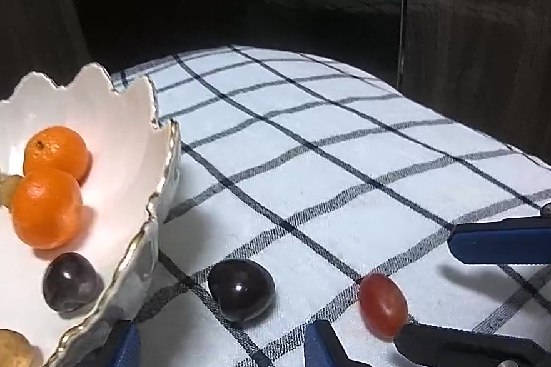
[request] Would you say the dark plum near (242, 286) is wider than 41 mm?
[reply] No
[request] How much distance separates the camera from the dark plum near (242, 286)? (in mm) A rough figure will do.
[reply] The depth is 155 mm.
